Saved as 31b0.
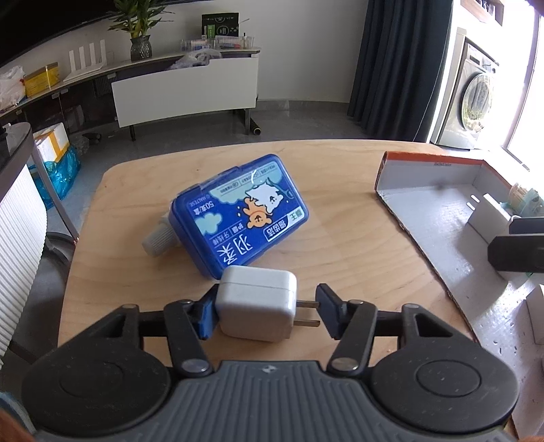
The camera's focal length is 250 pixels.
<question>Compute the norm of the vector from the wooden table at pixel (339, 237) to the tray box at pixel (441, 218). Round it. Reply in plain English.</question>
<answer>The real-world distance between the wooden table at pixel (339, 237) and the tray box at pixel (441, 218) is approximately 13 centimeters.</answer>
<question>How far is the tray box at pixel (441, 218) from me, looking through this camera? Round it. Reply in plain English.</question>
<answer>Measured from the camera, the tray box at pixel (441, 218) is 23 centimeters away.</answer>
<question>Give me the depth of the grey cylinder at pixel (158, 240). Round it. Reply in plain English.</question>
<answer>Measured from the camera, the grey cylinder at pixel (158, 240) is 17 centimeters away.</answer>
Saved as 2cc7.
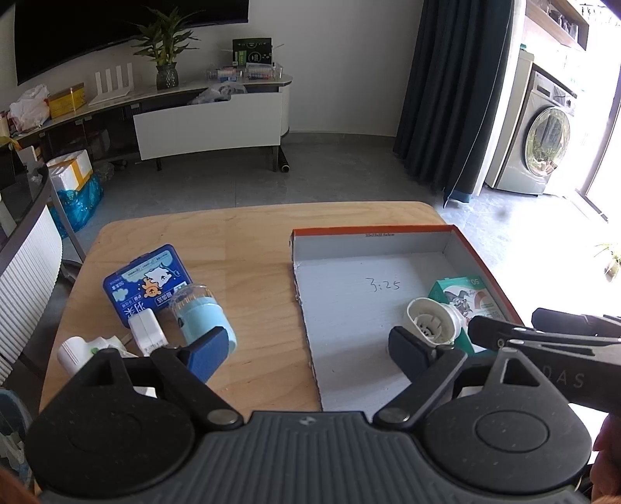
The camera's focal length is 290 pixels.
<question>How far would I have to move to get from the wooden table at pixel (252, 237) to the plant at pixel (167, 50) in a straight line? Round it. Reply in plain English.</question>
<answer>The Euclidean distance from the wooden table at pixel (252, 237) to the plant at pixel (167, 50) measures 111 centimeters.</answer>
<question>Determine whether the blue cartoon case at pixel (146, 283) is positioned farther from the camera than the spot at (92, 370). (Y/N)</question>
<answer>Y</answer>
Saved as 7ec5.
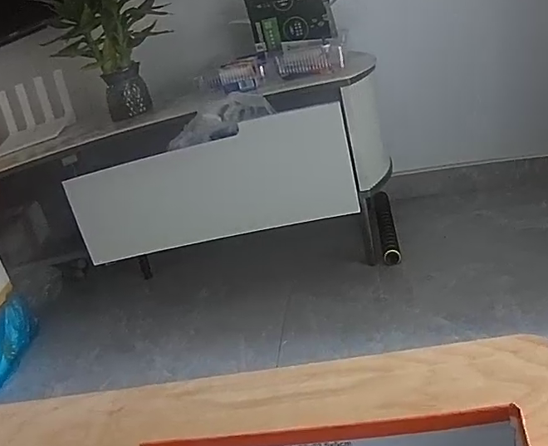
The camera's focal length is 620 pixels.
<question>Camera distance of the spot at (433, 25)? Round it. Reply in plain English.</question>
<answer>The camera is separated from the spot at (433, 25) by 144 centimeters.</answer>
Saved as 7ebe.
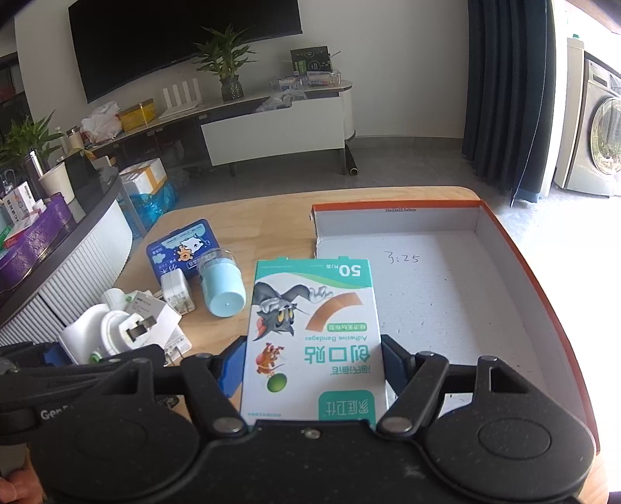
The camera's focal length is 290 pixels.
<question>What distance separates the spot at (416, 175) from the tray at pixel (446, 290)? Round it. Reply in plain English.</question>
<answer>Straight-line distance, the spot at (416, 175) to the tray at pixel (446, 290): 115 centimeters.</answer>
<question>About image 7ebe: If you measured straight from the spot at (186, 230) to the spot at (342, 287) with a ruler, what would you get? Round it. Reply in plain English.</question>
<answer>The distance of the spot at (186, 230) from the spot at (342, 287) is about 26 centimeters.</answer>
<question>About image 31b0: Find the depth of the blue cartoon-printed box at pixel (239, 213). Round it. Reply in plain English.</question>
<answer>The blue cartoon-printed box at pixel (239, 213) lies at roughly 15 centimeters from the camera.</answer>
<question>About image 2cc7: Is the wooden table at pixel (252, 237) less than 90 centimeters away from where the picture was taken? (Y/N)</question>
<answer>Y</answer>
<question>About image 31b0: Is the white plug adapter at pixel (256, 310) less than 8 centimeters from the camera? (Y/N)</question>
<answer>N</answer>
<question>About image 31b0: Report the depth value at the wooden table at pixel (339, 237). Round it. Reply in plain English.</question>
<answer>The depth at the wooden table at pixel (339, 237) is 20 centimeters.</answer>
